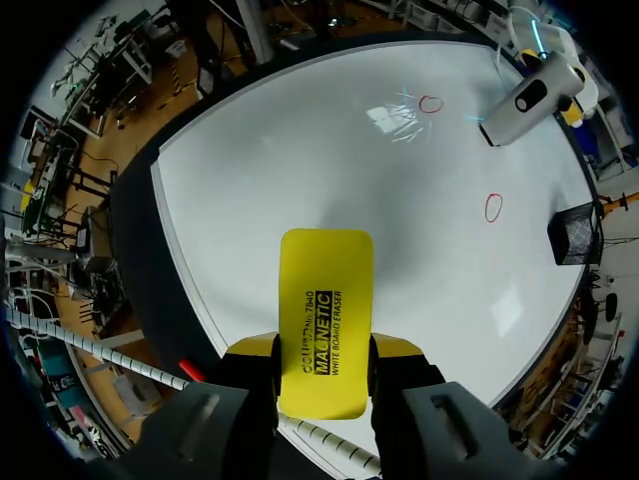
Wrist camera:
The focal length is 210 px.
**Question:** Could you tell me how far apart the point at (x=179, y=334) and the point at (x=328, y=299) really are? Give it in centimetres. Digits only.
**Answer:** 22.6

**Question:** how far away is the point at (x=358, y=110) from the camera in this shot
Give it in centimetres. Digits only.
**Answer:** 21.3

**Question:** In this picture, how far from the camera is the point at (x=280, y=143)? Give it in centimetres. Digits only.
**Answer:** 21.1

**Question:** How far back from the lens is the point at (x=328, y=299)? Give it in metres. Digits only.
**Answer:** 0.093

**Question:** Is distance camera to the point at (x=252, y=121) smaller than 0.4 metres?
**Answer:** yes

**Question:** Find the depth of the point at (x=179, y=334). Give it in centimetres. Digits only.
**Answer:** 19.7

